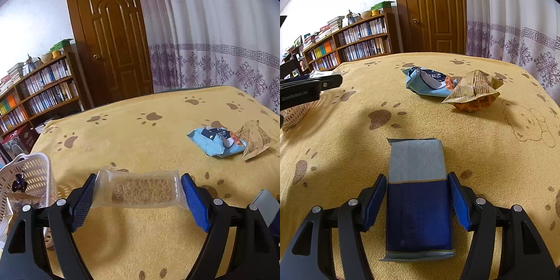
### how far away is the spot at pixel [379, 38] from the camera in this shot
I need it in cm. No need to be exact. Answer in JSON.
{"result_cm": 116}

### which is nearer, the newsprint-patterned waffle packet at [474, 91] or the light-blue packet at [427, 83]
Answer in JSON.
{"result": "newsprint-patterned waffle packet"}

### Quick one: depth of the silver-and-navy packet at [418, 198]? I need it in cm. No need to be exact. Answer in JSON.
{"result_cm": 10}

### If you stretched a string from the silver-and-navy packet at [418, 198] straight to the light-blue packet at [427, 83], how long would it be? I need it in cm. No need to be exact. Answer in JSON.
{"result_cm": 17}

